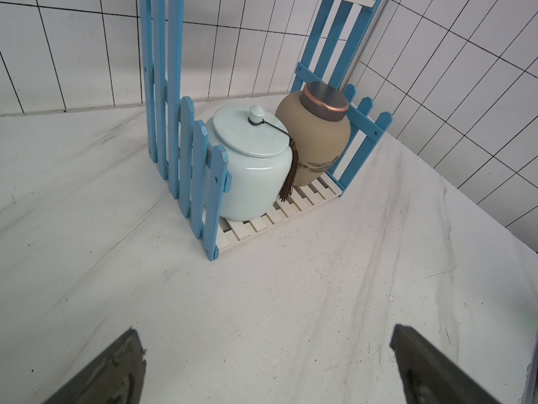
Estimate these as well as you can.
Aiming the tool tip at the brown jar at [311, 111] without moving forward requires 2.7 inches to the right and 1.0 inches up.
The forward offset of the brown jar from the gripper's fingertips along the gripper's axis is 11.9 inches.
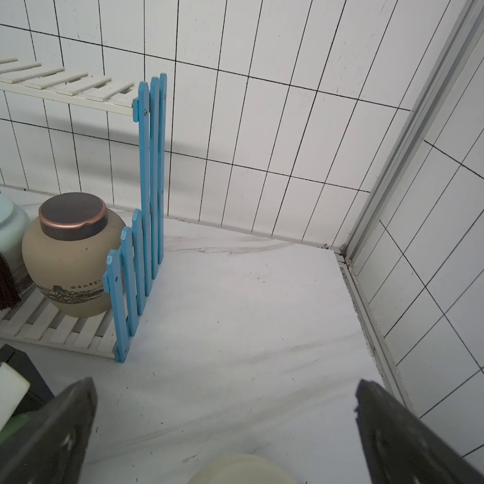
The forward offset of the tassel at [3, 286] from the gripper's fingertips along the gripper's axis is 8.2 inches.
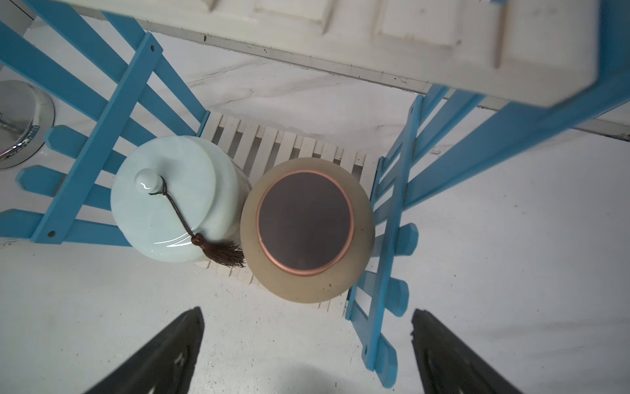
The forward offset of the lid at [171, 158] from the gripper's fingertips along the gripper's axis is 5.2 inches.
